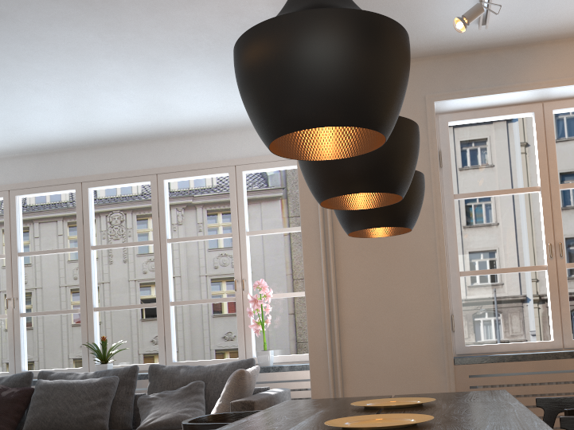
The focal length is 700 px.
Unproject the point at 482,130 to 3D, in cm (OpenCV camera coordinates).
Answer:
(1516, -654, 5528)

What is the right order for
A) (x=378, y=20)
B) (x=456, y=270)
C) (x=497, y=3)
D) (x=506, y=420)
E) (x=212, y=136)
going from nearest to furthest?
(x=378, y=20) → (x=506, y=420) → (x=497, y=3) → (x=456, y=270) → (x=212, y=136)

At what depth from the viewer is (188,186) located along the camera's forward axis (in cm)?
6385

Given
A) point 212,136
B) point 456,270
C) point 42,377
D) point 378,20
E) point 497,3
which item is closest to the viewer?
point 378,20

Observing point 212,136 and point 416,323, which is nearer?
point 416,323

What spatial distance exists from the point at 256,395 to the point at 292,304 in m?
55.5

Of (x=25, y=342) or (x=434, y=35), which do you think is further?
(x=25, y=342)

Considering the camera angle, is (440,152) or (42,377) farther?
(42,377)

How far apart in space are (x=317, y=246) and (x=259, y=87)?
319 centimetres

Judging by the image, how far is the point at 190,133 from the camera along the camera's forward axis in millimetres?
6066

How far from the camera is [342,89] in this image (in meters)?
1.51

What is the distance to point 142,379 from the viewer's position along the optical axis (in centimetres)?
548

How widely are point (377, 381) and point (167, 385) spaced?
1.58 metres

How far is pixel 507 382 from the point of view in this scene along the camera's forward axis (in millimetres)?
4290

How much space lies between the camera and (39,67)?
4608 millimetres

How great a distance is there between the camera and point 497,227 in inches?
2111

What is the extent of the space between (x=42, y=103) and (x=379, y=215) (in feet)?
10.8

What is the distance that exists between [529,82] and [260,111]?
3.45 metres

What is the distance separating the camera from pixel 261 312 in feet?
18.1

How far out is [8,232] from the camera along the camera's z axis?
6296 mm

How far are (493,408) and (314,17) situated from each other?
1651 millimetres

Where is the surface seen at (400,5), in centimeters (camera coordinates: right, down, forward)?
(63, -115, 403)

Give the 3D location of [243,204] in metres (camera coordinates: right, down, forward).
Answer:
(-0.36, -0.08, 5.87)
